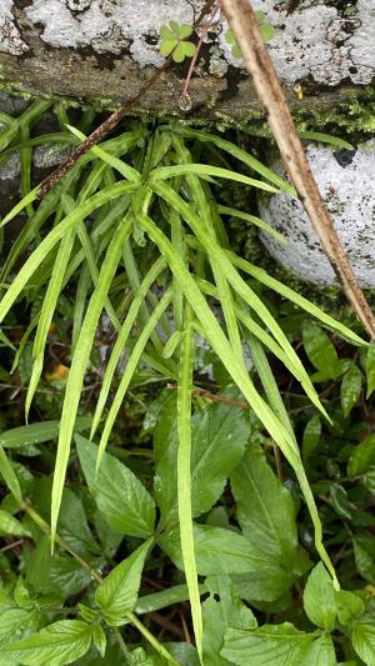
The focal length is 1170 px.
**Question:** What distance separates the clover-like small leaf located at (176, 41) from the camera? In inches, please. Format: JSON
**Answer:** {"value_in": 20.8}

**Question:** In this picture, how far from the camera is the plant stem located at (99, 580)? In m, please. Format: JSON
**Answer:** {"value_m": 0.618}

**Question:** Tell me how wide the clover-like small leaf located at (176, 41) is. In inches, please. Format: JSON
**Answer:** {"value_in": 0.7}

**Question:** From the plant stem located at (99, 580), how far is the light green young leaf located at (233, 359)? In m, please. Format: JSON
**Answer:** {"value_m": 0.169}

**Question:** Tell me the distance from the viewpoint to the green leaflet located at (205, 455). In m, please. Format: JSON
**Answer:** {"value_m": 0.622}

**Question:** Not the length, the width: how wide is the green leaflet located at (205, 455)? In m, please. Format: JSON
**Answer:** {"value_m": 0.046}

